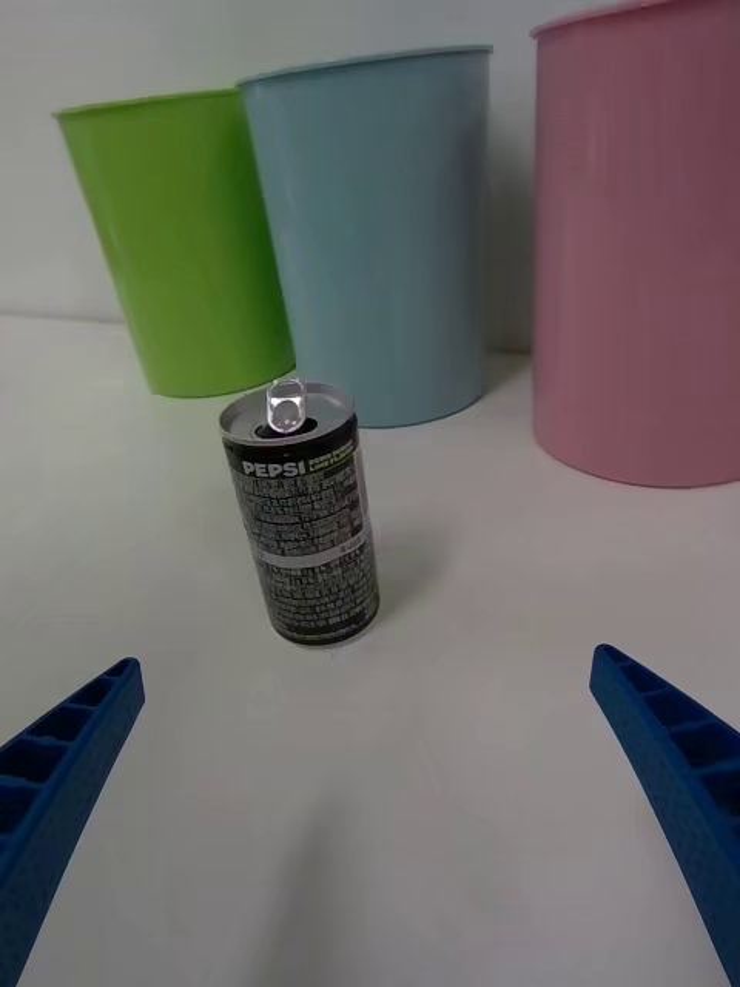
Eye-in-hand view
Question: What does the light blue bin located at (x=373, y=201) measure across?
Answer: 13.8 cm.

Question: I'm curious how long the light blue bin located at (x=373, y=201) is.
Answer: 21.9 cm.

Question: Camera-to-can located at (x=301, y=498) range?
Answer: 22.2 cm.

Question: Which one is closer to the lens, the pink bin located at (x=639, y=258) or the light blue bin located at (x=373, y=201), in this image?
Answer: The pink bin.

